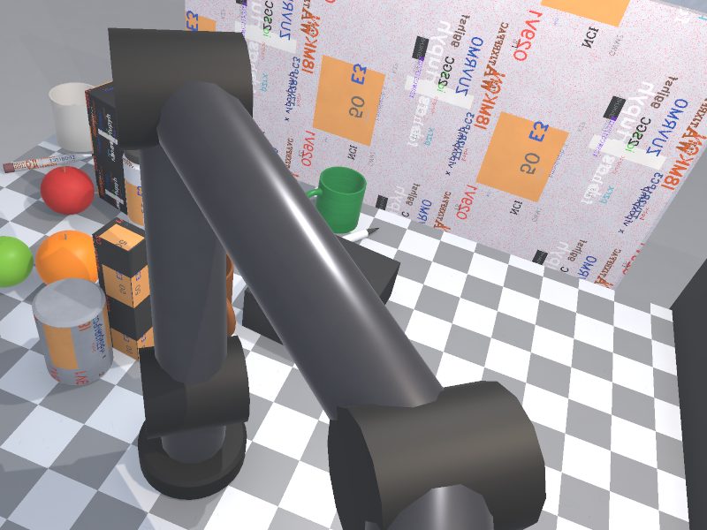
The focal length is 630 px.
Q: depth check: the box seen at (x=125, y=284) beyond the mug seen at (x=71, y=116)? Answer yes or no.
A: No.
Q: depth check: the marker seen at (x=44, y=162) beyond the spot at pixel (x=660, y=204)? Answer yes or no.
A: No.
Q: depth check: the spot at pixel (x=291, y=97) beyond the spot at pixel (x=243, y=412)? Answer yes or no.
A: Yes.
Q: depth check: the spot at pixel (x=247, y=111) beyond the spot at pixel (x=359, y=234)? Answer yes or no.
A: No.
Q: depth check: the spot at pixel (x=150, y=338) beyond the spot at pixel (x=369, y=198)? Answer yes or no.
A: No.
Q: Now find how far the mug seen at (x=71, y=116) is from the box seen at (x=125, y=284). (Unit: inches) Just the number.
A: 18.4
